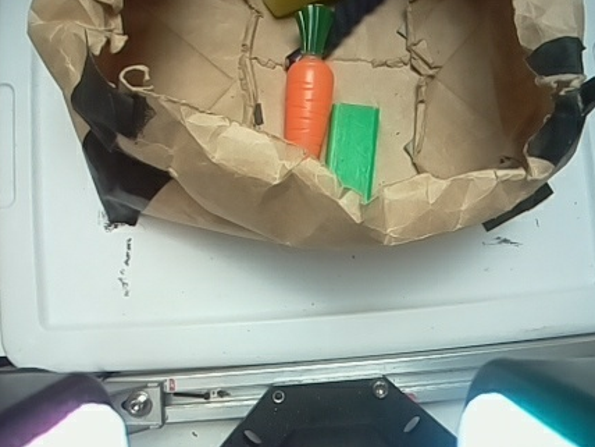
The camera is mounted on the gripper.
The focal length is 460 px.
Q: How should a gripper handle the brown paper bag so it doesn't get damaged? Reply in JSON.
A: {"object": "brown paper bag", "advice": "Grip it gently and move it slowly, since paper can tear or crumple."}
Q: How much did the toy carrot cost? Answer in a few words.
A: Can't tell from the photo.
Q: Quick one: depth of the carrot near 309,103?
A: 27.4 centimeters.
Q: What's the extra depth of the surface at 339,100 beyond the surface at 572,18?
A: 8.9 centimeters.
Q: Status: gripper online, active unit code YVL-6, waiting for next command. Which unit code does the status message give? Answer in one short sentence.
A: The active unit code is YVL-6.
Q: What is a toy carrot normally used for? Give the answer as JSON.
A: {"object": "toy carrot", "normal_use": "pretend play, such as play cooking"}
